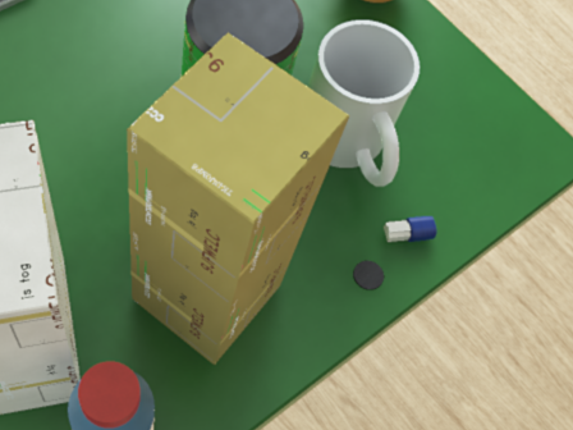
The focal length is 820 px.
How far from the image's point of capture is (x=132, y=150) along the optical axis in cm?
35.7

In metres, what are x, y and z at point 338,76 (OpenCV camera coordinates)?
(0.037, -0.101, 0.602)

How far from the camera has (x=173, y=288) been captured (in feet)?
1.504

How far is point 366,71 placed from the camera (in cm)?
59.5

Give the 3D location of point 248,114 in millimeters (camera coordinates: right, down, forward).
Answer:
(-17, -44, 357)

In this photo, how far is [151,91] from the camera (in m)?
0.601

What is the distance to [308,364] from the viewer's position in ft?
1.729

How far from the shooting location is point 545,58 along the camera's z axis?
1.729 metres

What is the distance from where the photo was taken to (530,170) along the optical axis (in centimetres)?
62.1

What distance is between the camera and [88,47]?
610 mm
